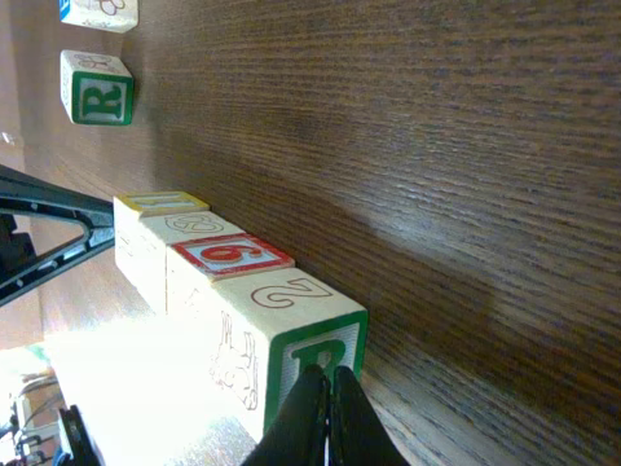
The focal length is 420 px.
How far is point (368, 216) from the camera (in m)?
0.104
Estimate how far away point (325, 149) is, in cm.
11.3
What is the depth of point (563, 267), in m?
0.070
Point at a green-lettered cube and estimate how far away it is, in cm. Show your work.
Location: (97, 78)
Endpoints: (97, 53), (97, 123)
Span in the image = 123 - 53 = 70 px
Real span ≈ 3.9 cm
Depth = focal length * real span / span in the image = 420 * 3.9 / 70 = 23.4 cm
